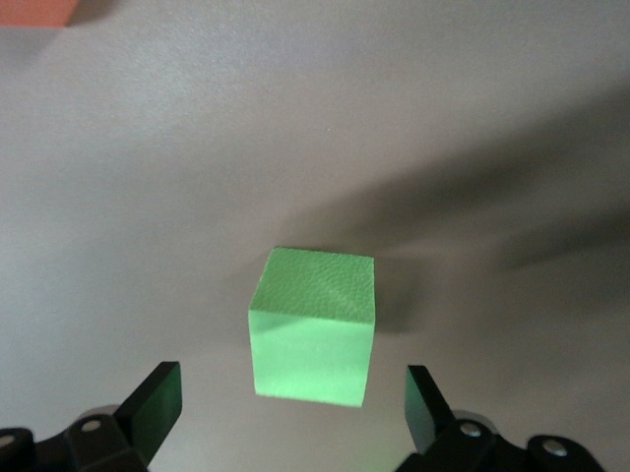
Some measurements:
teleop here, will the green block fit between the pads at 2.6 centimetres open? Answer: Nope
